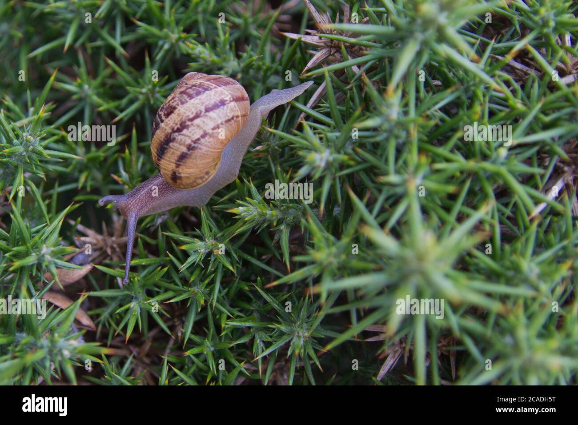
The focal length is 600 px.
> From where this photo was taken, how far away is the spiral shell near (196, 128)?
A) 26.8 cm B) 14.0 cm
B
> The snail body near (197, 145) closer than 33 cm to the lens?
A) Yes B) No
A
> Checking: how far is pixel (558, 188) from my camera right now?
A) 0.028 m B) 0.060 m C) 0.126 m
C
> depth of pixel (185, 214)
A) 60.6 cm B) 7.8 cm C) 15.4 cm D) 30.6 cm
C
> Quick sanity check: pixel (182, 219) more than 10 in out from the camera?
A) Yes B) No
B
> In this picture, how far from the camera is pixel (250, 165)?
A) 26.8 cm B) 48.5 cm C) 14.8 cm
C
